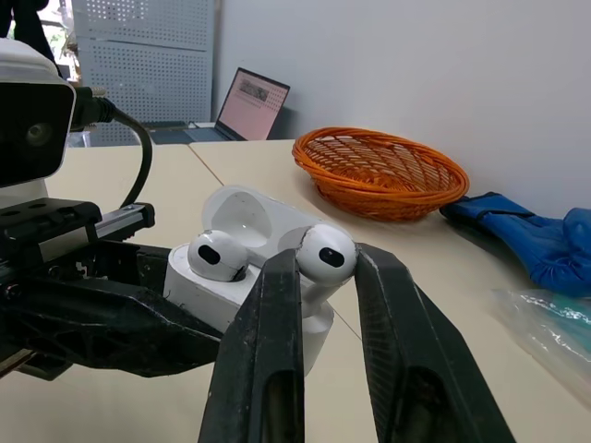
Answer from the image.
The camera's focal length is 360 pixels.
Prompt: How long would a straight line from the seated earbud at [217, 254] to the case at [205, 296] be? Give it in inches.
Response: 0.5 in

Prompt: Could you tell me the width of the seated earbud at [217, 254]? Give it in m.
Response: 0.019 m

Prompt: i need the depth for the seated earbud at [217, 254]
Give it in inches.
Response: 4.5 in

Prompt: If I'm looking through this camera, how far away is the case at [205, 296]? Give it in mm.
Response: 111 mm

